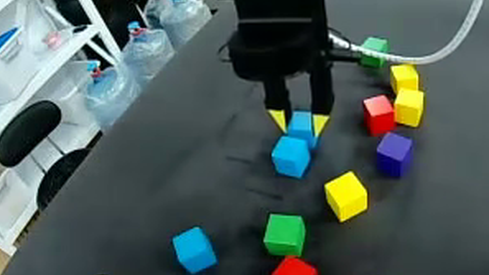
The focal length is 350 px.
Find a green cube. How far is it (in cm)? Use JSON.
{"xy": [287, 231], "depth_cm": 30.6}
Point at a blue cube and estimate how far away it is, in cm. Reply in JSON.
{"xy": [195, 252], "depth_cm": 31.9}
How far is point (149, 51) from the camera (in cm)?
164.7
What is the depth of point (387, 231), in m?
0.301
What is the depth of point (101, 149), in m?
0.534
